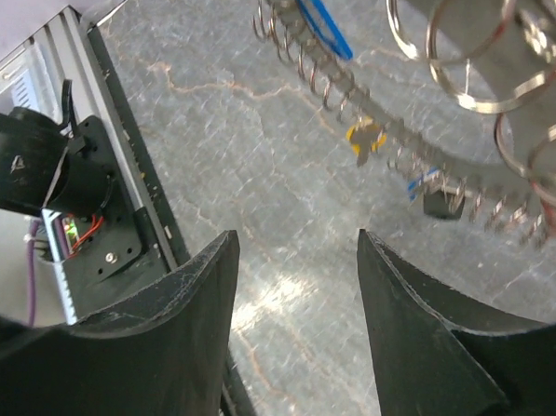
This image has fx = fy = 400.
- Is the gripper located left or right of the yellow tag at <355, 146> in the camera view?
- left
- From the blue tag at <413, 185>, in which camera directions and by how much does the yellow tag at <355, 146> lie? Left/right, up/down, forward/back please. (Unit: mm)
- 45 mm left, 35 mm up, 24 mm forward
